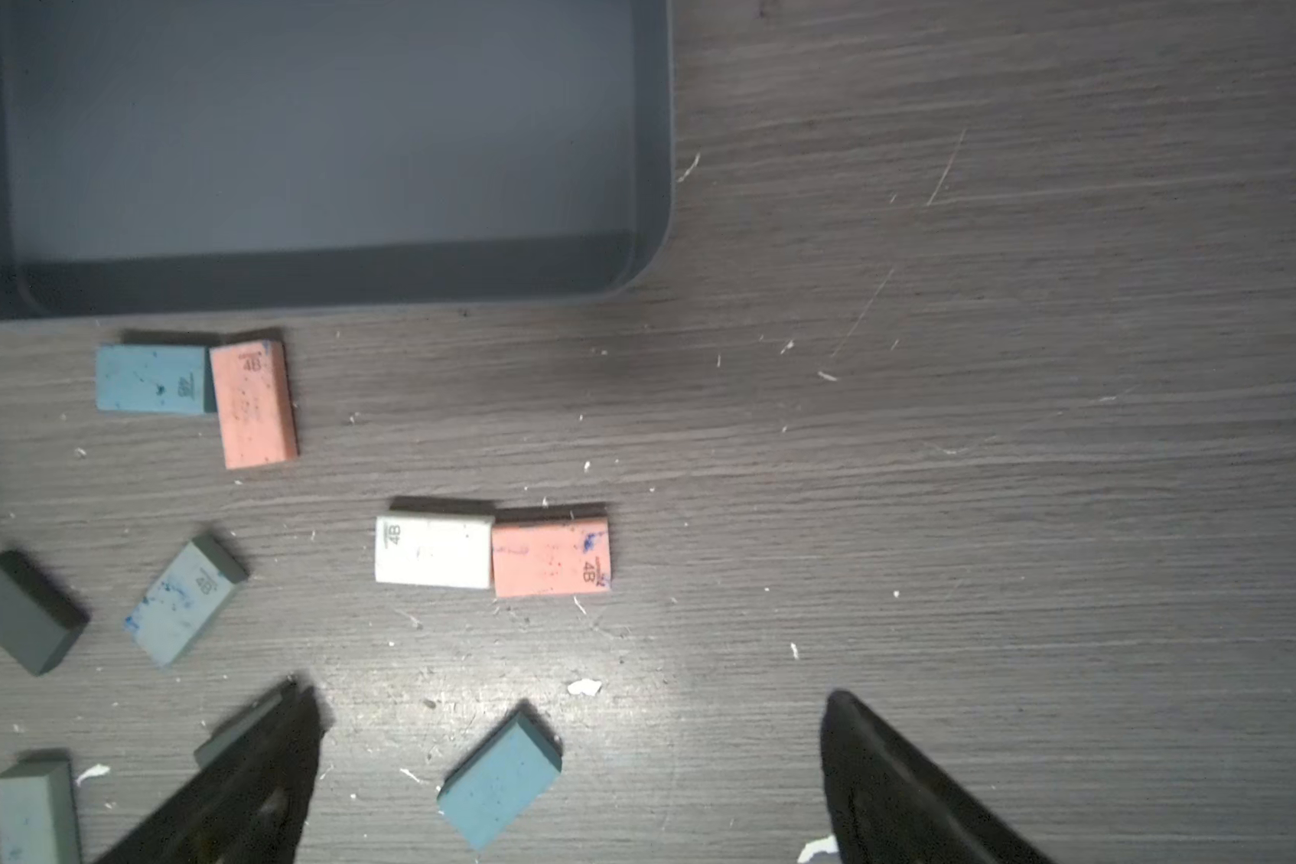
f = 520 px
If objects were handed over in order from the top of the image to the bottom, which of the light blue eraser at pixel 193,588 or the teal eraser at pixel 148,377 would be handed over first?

the teal eraser

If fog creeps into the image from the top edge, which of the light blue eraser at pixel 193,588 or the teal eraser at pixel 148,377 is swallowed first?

the teal eraser

